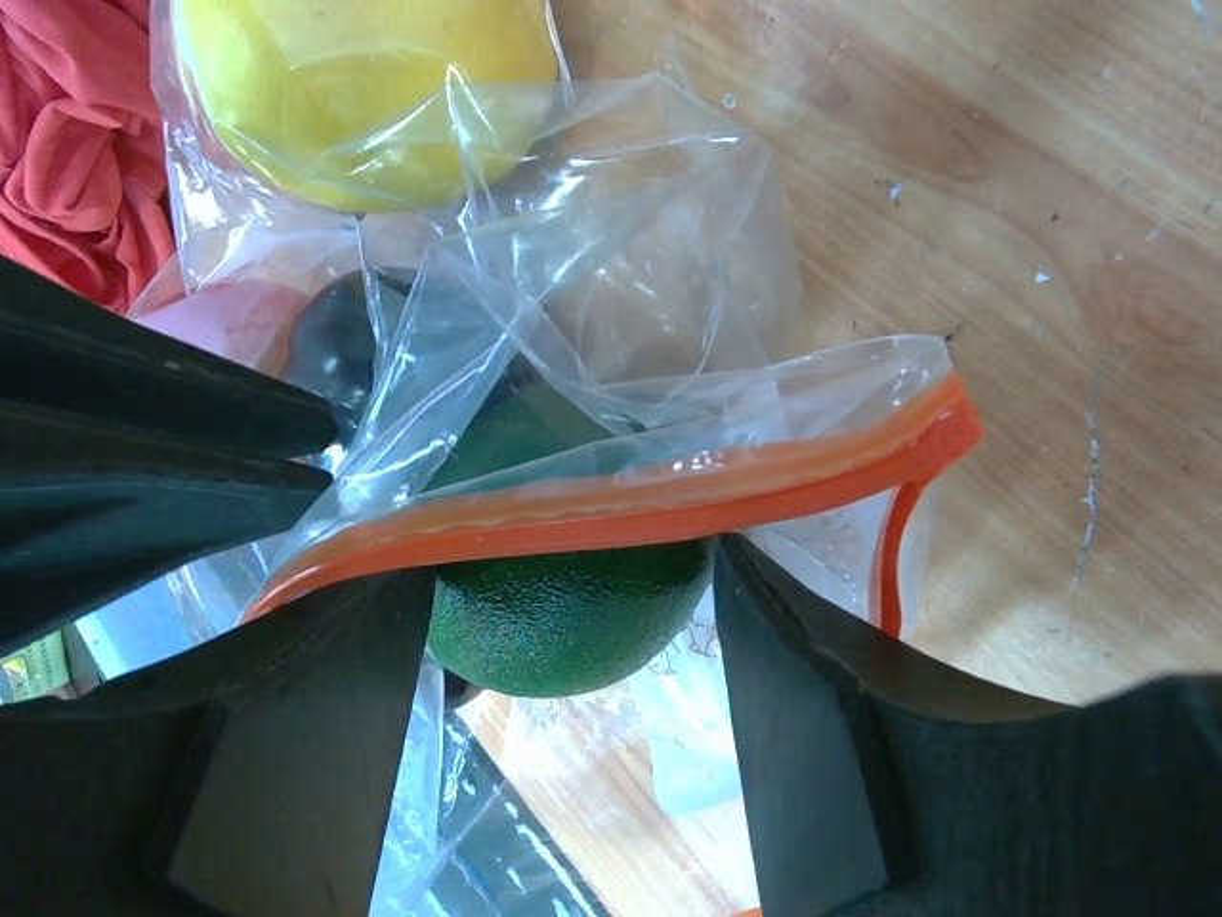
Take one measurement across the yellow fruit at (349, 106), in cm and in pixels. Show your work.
True span ≈ 7.2 cm
Opposite edges: (203, 106), (548, 106)
Span in pixels = 548 - 203 = 345 px
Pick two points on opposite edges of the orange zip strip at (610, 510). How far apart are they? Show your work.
True span ≈ 10.1 cm
Opposite edges: (261, 596), (978, 420)
Span in pixels = sqrt((978 - 261)^2 + (596 - 420)^2) = 738 px
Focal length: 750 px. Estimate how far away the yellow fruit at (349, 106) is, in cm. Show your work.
Depth = focal length * true span / span in pixels = 750 * 7.2 / 345 = 15.7 cm
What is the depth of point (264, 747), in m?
0.08
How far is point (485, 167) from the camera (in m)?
0.16
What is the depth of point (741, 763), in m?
0.12
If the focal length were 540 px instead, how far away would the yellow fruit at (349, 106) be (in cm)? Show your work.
Depth = focal length * true span / span in pixels = 540 * 7.2 / 345 = 11.3 cm
